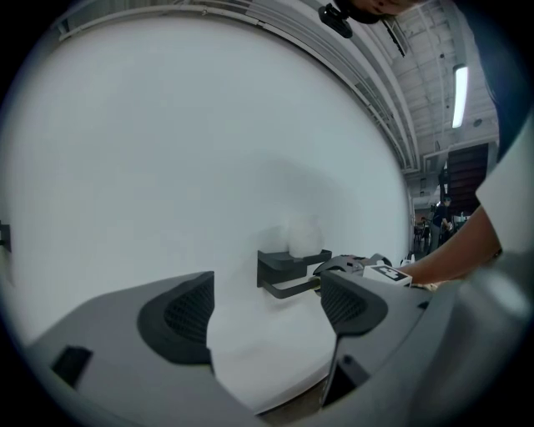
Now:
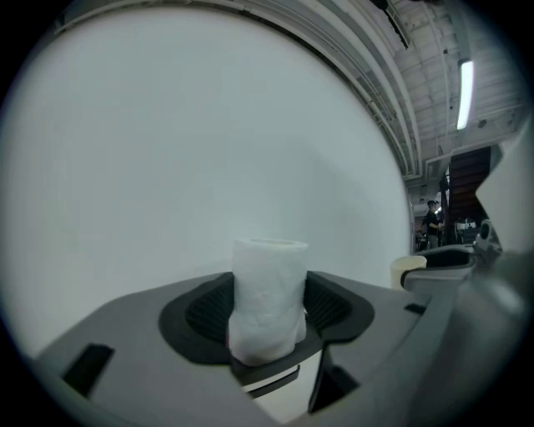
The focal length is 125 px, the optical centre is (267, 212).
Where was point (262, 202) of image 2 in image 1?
[298, 200]
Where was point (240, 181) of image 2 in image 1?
[290, 191]
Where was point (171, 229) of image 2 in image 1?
[268, 212]
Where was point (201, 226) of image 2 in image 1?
[278, 210]
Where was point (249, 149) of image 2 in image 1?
[291, 175]
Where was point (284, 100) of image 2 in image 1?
[303, 137]
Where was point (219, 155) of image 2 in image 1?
[280, 180]
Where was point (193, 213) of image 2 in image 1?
[275, 205]
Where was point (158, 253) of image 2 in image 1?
[263, 221]
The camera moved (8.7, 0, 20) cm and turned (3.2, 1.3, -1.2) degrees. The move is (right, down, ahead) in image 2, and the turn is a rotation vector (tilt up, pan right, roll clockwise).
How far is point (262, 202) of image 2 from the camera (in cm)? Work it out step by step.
Same point in image 1: (298, 200)
Lens distortion: small
Corrected for the turn = (298, 200) rotated by (-3.2, -1.3, 1.2) degrees = (295, 208)
Parallax in x = 295 - 262 = 33 px
Pixels from centre = 295 - 267 = 28 px
Depth = (focal length * move right - pixels from centre * move ahead) / parallax = (125 * 8.7 - 28 * 20) / 33 = (1087.5 - 560) / 33 = 527.5 / 33 = 16.0 cm
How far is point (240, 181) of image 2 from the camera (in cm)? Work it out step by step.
Same point in image 1: (290, 191)
Lens distortion: small
Corrected for the turn = (290, 191) rotated by (-3.2, -1.3, 1.2) degrees = (287, 199)
Parallax in x = 287 - 240 = 47 px
Pixels from centre = 287 - 267 = 20 px
Depth = (focal length * move right - pixels from centre * move ahead) / parallax = (125 * 8.7 - 20 * 20) / 47 = (1087.5 - 400) / 47 = 687.5 / 47 = 14.6 cm
